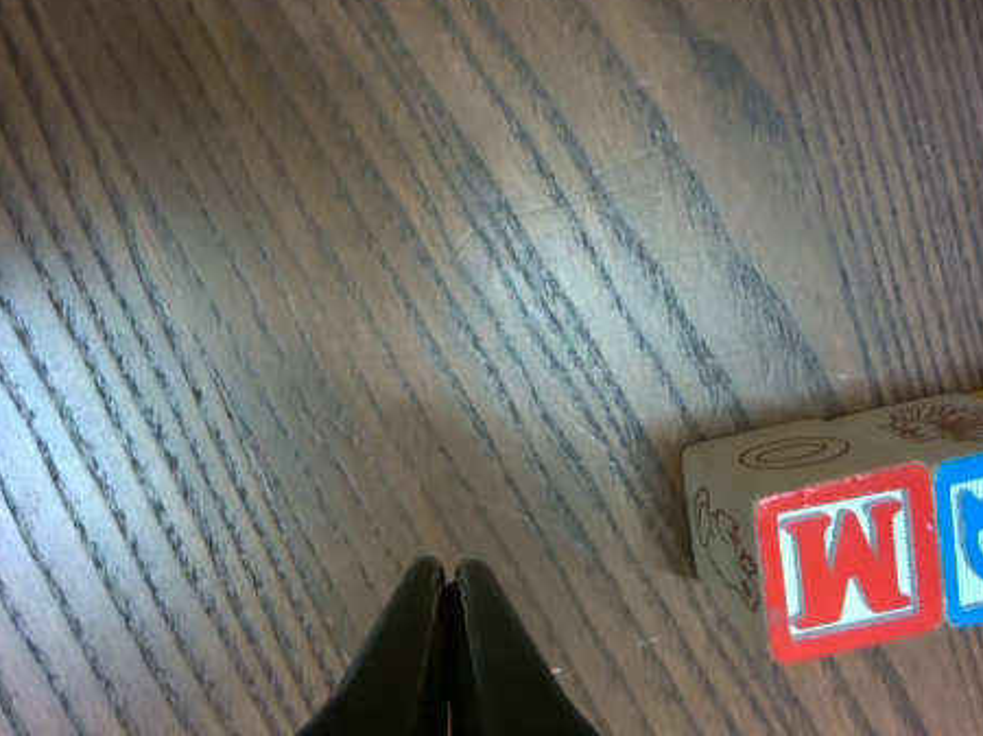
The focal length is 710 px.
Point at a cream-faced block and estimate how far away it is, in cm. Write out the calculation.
Location: (813, 529)
Endpoints: (695, 560), (931, 517)
Span in pixels = sqrt((931 - 695)**2 + (560 - 517)**2) = 240 px
Physical span ~ 4.1 cm
Distance = focal length * physical span / span in pixels = 710 * 4.1 / 240 = 12.1 cm
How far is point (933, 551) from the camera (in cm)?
11.6
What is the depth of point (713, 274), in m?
0.139
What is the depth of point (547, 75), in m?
0.132
